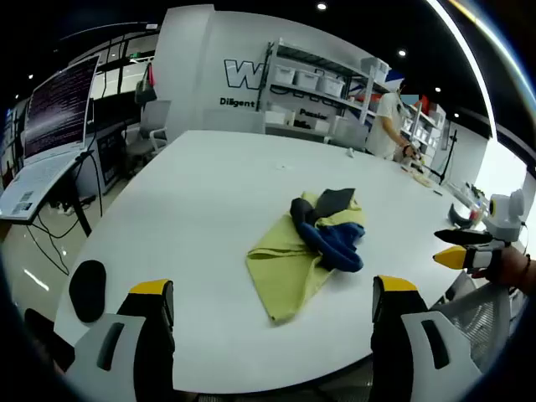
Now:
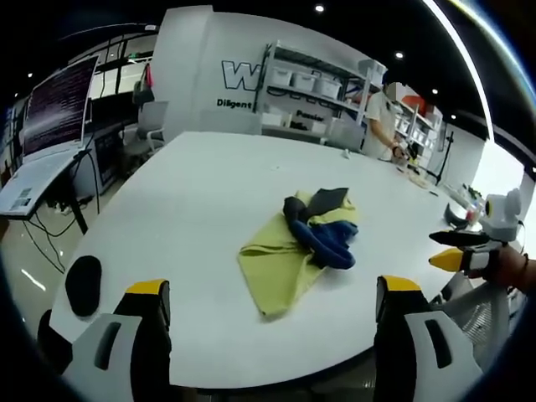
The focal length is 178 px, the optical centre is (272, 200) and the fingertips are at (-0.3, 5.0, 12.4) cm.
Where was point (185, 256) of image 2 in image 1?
[190, 258]
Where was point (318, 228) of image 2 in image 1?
[326, 230]
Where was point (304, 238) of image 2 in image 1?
[312, 240]
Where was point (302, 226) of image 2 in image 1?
[310, 228]
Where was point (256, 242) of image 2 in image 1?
[263, 244]
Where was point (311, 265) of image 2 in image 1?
[320, 268]
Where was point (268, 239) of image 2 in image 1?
[275, 242]
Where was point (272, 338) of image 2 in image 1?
[279, 342]
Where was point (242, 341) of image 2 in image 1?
[250, 345]
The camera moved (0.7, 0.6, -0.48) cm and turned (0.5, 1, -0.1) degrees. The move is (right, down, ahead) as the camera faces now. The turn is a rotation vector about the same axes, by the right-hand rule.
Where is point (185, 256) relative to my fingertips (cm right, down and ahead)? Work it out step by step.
Match in image 1: (190, 258)
Lens distortion: too large to triangulate
Depth ≈ 23.9 cm
Right of the camera ≈ -13.2 cm
Down from the camera ≈ 8.5 cm
From the fingertips = (right, down, depth) - fingertips = (-13.2, 8.5, 23.9) - (-0.3, 5.0, 12.4) = (-12.9, 3.5, 11.5) cm
Between the fingers? no
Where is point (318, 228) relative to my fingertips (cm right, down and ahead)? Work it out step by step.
Match in image 1: (326, 230)
Lens distortion: small
Corrected for the turn = (326, 230) rotated by (-0.5, -1, 0.1) degrees = (323, 232)
Shift in x = 323 - 318 = 5 px, too small to triangulate
Depth ≈ 31.0 cm
Right of the camera ≈ 8.4 cm
Down from the camera ≈ 4.9 cm
From the fingertips = (right, down, depth) - fingertips = (8.4, 4.9, 31.0) - (-0.3, 5.0, 12.4) = (8.7, -0.1, 18.6) cm
Between the fingers? no
